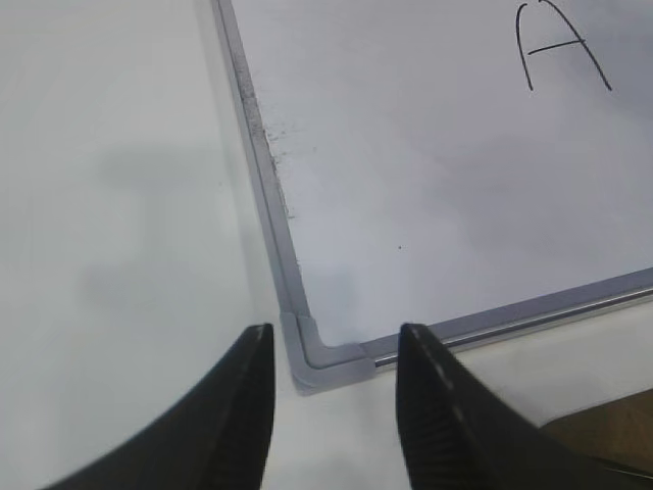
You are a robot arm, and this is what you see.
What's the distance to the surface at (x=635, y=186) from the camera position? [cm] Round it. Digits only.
34
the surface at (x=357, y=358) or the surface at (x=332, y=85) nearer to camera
surface at (x=357, y=358)
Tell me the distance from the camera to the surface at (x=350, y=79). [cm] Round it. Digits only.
40
